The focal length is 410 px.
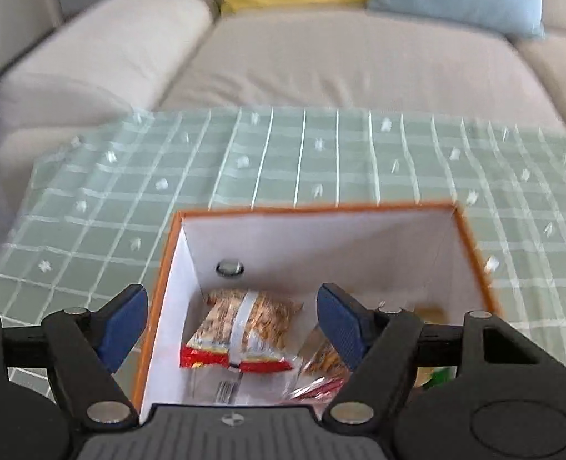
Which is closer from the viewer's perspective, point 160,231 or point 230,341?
point 230,341

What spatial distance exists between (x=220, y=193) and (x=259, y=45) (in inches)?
16.26

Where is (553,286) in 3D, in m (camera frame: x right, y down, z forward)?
(0.288, 0.065, 0.369)

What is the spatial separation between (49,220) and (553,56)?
1.004 meters

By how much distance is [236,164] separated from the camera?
20.30 inches

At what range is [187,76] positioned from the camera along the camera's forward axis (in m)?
0.700

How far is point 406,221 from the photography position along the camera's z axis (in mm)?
303

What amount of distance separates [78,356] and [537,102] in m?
0.773

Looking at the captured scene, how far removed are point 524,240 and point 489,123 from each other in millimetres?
237

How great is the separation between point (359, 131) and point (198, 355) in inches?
15.32

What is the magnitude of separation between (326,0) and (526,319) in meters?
0.846

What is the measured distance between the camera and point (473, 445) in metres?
0.053

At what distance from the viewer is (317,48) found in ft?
2.390

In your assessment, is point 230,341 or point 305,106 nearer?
point 230,341

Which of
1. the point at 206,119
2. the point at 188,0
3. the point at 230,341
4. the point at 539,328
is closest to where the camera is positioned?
the point at 230,341

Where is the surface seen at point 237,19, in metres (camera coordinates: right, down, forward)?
(-0.097, -0.485, 0.868)

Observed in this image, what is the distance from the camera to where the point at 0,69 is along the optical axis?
182.9 cm

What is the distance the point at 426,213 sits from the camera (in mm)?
296

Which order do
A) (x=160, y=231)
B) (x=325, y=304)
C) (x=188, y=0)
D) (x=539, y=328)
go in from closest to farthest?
(x=325, y=304) < (x=539, y=328) < (x=160, y=231) < (x=188, y=0)

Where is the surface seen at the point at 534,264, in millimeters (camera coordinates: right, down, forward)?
(274, 42, 390)

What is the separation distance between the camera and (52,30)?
226.1 cm

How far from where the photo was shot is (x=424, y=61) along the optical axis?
68.1 centimetres
